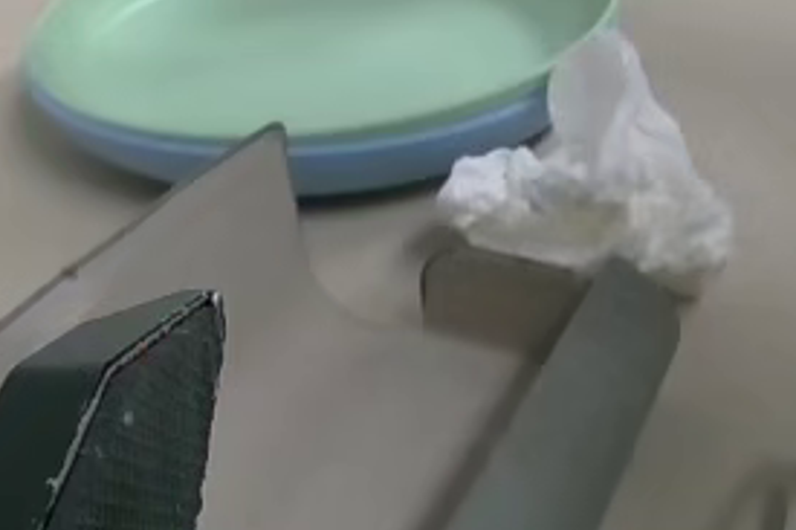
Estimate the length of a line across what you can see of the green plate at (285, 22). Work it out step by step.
Actual span ≈ 19.8 cm
Edges: (34, 35), (615, 6)
Span in the image = √((615 - 34)² + (35 - 6)²) = 582 px
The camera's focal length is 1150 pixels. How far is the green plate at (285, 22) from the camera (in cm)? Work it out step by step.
Distance from the camera = focal length · actual span / span in the image = 1150 · 19.8 / 582 = 39.1 cm
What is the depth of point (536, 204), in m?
0.281
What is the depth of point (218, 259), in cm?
24.5
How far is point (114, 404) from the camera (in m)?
0.076
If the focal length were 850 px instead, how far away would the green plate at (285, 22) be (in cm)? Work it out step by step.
Distance from the camera = focal length · actual span / span in the image = 850 · 19.8 / 582 = 28.9 cm
